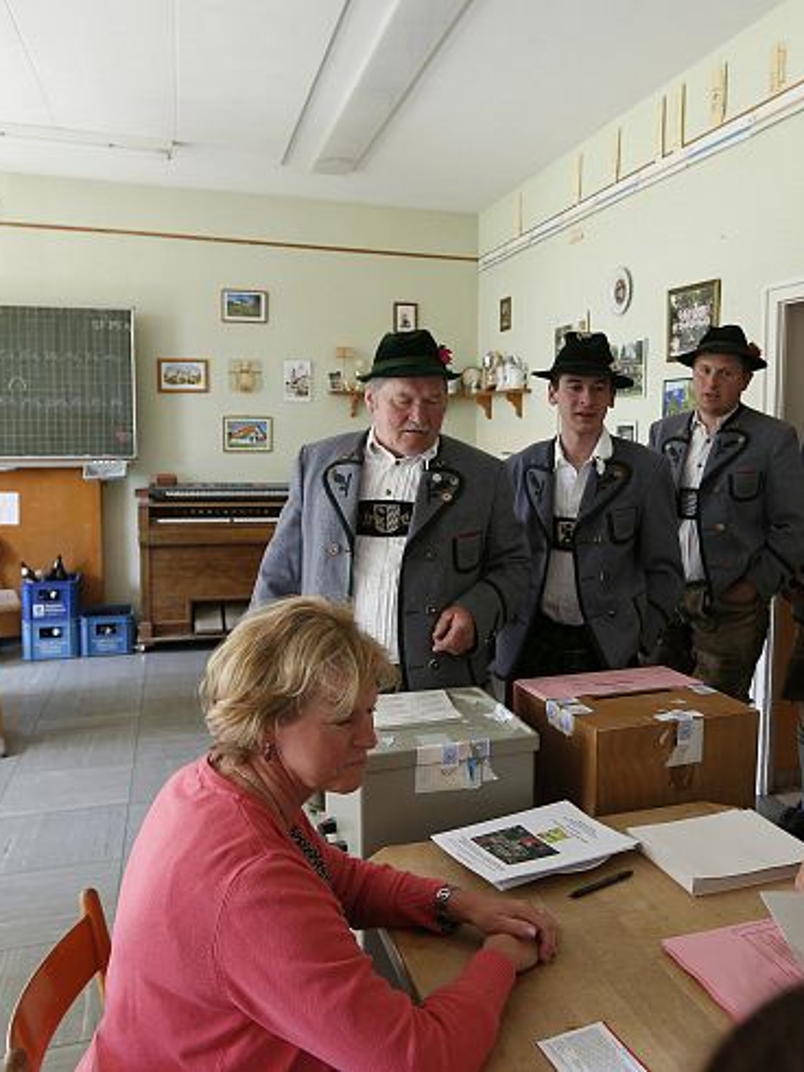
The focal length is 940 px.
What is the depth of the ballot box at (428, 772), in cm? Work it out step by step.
Edge pixels: (319, 815), (538, 749)
Real size ~ 40.6 cm
Size in the image = sqrt((538 - 319)**2 + (815 - 749)**2) = 229 px
Distance = focal length * real size / size in the image = 940 * 40.6 / 229 = 166.7 cm
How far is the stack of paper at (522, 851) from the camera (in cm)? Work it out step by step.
Edge pixels: (431, 838), (638, 844)
Real size ~ 33.2 cm
Size in the image = sqrt((638 - 431)**2 + (844 - 838)**2) = 207 px
Distance = focal length * real size / size in the image = 940 * 33.2 / 207 = 150.8 cm
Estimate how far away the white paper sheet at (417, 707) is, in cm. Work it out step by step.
Edge pixels: (374, 723), (460, 711)
Real size ~ 16.9 cm
Size in the image = sqrt((460 - 374)**2 + (723 - 711)**2) = 87 px
Distance = focal length * real size / size in the image = 940 * 16.9 / 87 = 182.6 cm
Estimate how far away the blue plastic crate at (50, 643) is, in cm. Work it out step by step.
Edge pixels: (21, 640), (79, 640)
Real size ~ 37.8 cm
Size in the image = 79 - 21 = 58 px
Distance = focal length * real size / size in the image = 940 * 37.8 / 58 = 612.6 cm
